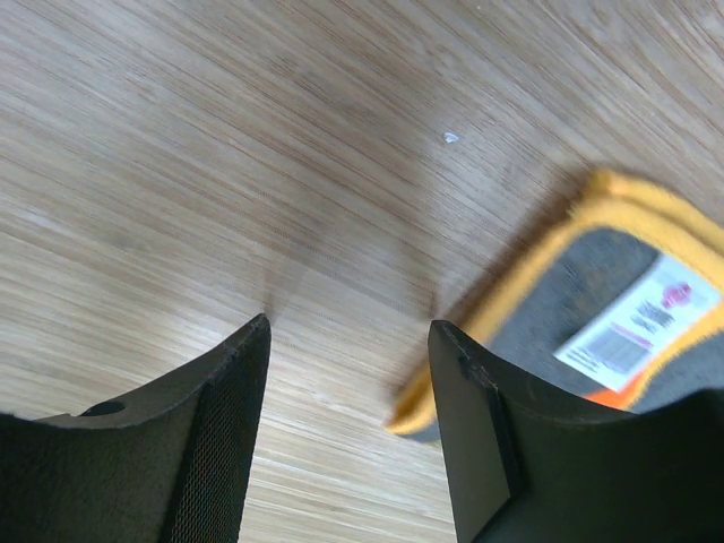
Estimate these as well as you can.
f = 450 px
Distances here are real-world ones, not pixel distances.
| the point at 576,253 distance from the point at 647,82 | 5 cm. |
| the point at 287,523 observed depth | 24 cm. |
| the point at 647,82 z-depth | 11 cm. |
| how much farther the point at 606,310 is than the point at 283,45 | 5 cm. |
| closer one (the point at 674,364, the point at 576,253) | The point at 576,253. |
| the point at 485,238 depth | 14 cm. |
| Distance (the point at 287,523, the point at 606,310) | 19 cm. |
